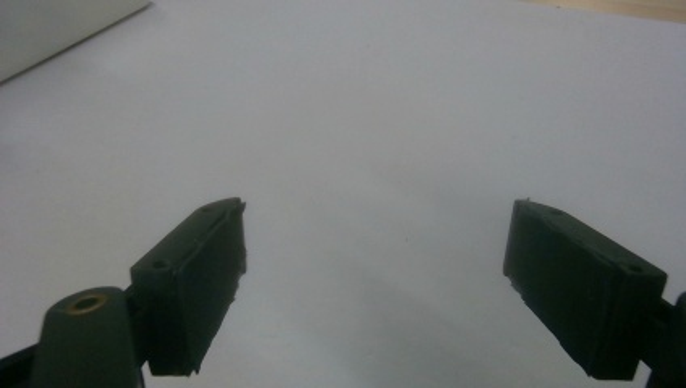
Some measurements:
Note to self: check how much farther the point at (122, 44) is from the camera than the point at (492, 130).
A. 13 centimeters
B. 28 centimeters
A. 13 centimeters
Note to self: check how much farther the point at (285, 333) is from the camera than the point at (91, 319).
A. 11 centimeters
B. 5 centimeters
A. 11 centimeters
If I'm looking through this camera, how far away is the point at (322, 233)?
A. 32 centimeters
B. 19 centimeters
B. 19 centimeters
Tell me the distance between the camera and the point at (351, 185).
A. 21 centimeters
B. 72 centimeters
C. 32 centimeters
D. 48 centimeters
A. 21 centimeters
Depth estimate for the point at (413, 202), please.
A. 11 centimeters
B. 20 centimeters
B. 20 centimeters
